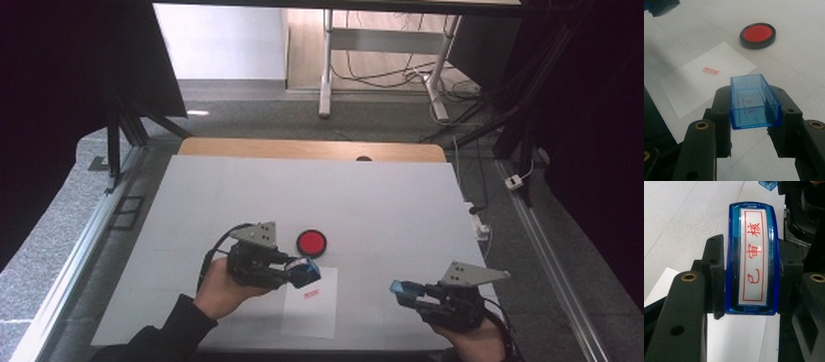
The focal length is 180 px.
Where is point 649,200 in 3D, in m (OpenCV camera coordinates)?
(-0.147, -0.122, 0.308)

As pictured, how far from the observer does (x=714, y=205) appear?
0.348m

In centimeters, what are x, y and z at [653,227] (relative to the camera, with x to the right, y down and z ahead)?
(-12.5, -6.8, 27.7)

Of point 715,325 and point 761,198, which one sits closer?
point 715,325

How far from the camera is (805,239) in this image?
32.72 inches

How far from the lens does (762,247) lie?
0.276ft

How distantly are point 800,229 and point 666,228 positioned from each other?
65.7cm

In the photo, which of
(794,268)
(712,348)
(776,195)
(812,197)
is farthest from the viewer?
(776,195)

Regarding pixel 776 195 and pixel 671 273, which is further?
pixel 776 195

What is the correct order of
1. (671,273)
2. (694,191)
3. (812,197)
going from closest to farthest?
(671,273)
(812,197)
(694,191)

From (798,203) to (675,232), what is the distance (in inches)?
30.18

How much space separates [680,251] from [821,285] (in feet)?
0.745

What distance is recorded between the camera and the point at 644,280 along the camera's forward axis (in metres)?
0.226

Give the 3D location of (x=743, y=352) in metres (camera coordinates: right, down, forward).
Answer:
(0.010, 0.093, 0.210)

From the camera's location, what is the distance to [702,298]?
6.6 centimetres

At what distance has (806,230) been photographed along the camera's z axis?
0.795 meters

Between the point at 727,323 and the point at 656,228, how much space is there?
179 mm

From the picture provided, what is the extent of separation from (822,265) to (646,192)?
41.6cm

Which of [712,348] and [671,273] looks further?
[671,273]

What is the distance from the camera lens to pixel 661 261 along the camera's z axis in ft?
0.814

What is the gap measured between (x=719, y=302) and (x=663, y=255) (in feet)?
0.639

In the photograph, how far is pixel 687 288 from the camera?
0.233 feet

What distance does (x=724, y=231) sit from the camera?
0.315 metres
